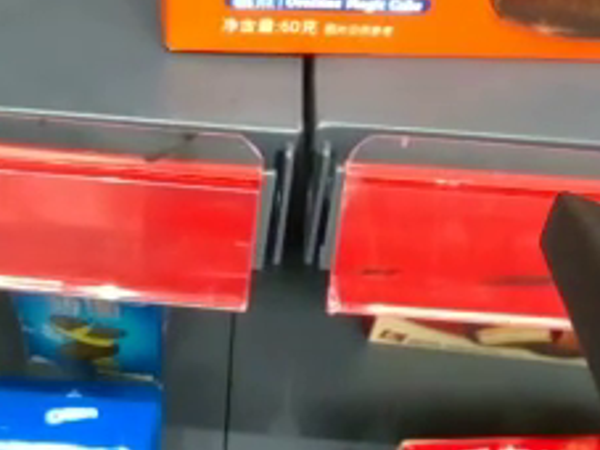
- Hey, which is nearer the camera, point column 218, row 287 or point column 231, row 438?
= point column 218, row 287
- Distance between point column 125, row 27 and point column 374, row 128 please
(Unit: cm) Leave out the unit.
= 7.1
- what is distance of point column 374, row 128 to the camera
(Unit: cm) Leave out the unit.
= 21.7
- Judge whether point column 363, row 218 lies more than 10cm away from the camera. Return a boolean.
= true
